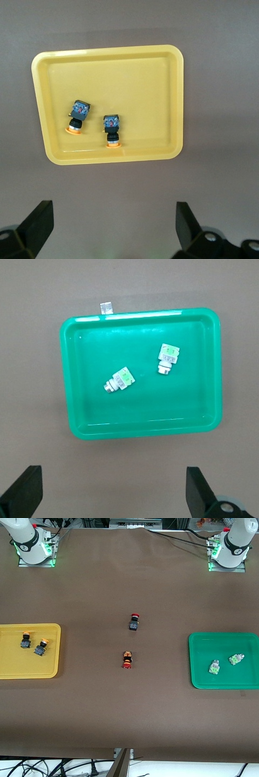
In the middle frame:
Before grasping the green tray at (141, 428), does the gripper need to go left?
no
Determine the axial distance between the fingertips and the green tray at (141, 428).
372 millimeters more.
